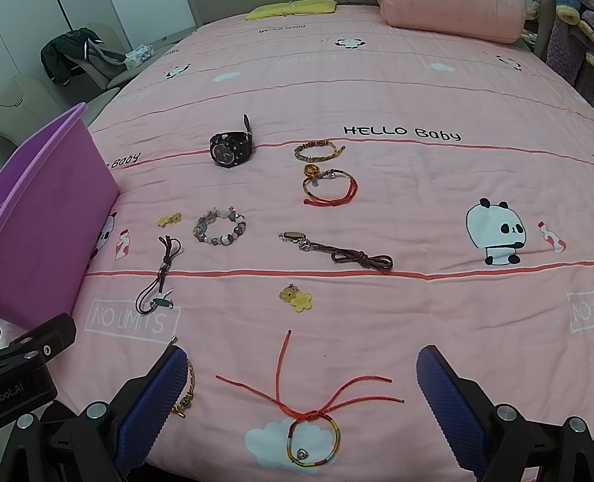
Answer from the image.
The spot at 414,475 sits 0.17 m from the camera.
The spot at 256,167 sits 0.42 m from the camera.
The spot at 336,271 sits 0.29 m from the camera.
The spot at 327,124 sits 0.47 m from the camera.
